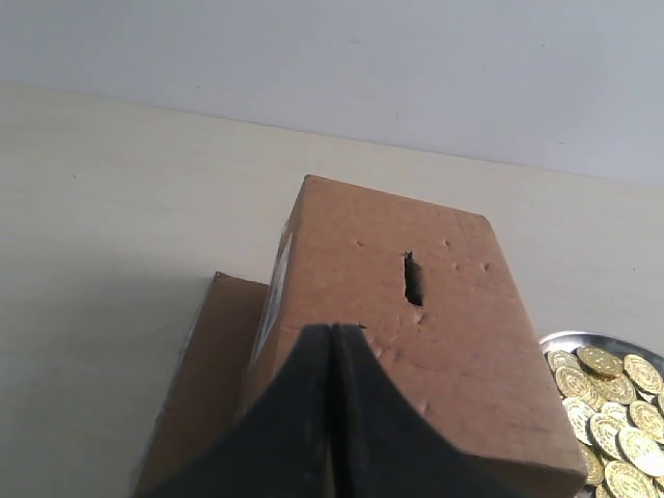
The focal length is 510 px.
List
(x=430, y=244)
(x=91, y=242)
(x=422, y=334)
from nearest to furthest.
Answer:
(x=422, y=334) → (x=430, y=244) → (x=91, y=242)

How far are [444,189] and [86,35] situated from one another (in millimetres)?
438

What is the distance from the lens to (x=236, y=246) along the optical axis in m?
0.44

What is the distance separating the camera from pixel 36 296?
34.8cm

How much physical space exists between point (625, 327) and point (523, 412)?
31.5 centimetres

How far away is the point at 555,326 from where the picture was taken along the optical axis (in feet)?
1.48

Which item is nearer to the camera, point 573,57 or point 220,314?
point 220,314

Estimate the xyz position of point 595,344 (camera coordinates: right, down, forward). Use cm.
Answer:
(22.0, 9.8, 42.6)

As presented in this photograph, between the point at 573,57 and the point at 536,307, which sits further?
the point at 573,57

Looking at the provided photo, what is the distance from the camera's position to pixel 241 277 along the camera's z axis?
0.41 meters

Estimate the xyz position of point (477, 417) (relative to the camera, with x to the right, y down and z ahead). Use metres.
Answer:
(0.062, 0.080, 0.214)

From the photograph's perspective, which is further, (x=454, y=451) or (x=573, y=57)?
(x=573, y=57)

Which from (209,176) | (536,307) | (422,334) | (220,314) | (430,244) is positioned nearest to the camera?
(422,334)

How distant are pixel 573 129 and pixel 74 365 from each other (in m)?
0.66

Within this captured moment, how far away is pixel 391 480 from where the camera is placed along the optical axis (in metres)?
0.06

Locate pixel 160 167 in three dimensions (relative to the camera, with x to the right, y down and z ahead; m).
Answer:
(-0.168, -0.058, 0.510)

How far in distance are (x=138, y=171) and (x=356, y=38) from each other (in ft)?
0.95

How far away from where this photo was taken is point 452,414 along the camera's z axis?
8.37 inches

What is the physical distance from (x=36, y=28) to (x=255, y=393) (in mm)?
512

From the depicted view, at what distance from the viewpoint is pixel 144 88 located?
1.975 feet

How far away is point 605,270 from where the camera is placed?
1.803 ft

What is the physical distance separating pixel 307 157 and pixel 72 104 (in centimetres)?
26.7

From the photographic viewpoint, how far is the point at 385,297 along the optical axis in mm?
263
